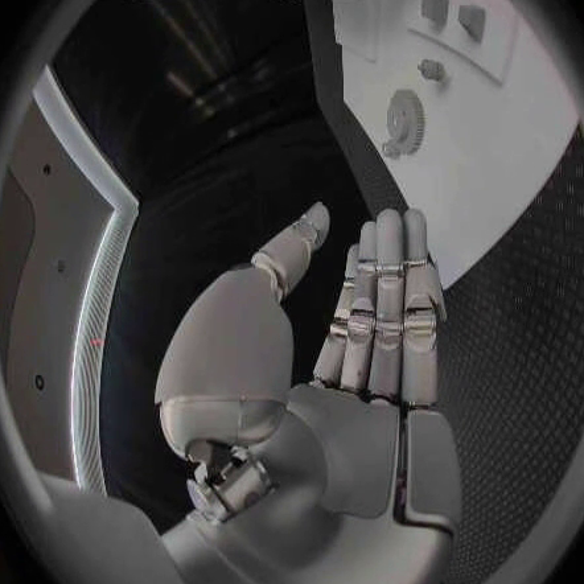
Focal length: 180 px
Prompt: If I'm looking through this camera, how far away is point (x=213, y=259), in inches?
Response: approximately 52.7 inches

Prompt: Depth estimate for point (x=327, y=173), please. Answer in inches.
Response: approximately 54.2 inches

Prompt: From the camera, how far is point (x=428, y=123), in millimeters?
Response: approximately 109 millimeters

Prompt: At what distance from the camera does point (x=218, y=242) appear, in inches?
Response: approximately 53.6 inches

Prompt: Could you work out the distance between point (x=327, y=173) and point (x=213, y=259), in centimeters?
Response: approximately 110.2 centimeters

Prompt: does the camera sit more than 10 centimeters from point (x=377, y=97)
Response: yes

